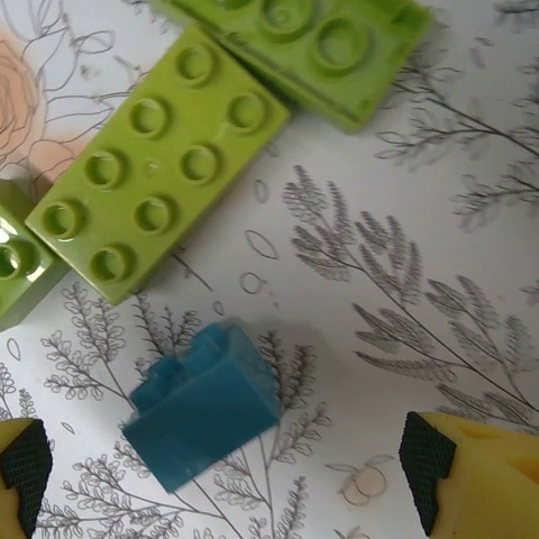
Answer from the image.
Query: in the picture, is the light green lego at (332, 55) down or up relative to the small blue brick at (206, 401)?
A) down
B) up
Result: B)
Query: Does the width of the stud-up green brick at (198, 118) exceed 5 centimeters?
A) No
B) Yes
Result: A)
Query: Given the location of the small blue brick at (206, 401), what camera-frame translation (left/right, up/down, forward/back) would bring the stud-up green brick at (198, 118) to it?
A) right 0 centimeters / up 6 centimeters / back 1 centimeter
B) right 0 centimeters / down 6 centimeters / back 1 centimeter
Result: B)
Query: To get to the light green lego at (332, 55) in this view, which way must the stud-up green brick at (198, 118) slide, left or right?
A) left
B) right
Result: B)
